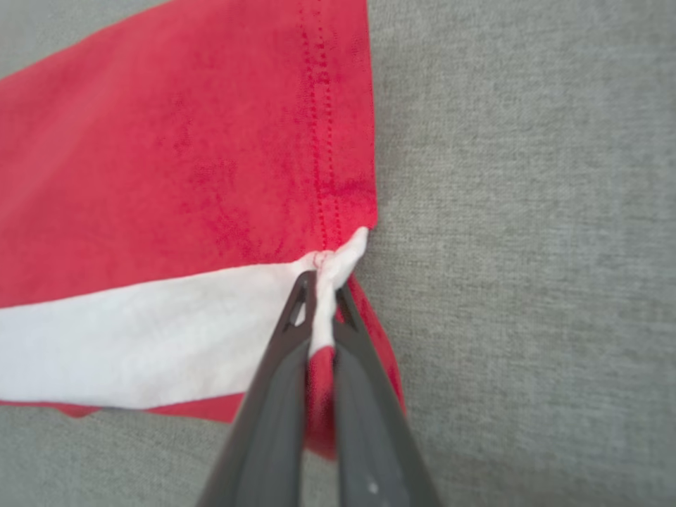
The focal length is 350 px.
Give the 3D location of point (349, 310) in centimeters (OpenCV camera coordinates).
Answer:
(0.3, 1.4, 8.6)

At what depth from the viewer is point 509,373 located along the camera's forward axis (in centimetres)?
9.4

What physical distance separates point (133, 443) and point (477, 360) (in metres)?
0.126

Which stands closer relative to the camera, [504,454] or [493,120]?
[504,454]

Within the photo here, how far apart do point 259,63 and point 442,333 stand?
9.7 cm

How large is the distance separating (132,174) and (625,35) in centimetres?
15.7

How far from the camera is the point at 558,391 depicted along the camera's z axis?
0.090 m

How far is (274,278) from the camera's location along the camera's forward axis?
0.109 metres

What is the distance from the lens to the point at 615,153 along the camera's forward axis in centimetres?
10.0

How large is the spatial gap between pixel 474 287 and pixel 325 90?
0.239ft

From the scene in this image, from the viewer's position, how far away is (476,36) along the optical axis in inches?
4.82

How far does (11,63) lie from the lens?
25.1 cm

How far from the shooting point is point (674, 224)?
92 mm

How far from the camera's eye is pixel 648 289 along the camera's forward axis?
90mm

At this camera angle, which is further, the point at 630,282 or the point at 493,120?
the point at 493,120

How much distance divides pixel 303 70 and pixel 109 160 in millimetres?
67

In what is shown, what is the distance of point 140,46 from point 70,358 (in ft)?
0.353

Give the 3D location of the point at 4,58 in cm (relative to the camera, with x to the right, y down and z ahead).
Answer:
(-28.6, -16.9, 26.3)

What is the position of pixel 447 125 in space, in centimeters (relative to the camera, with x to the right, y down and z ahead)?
(3.5, -4.2, 11.6)

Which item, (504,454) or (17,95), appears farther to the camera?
(17,95)

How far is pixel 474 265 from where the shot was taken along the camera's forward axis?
4.05 inches
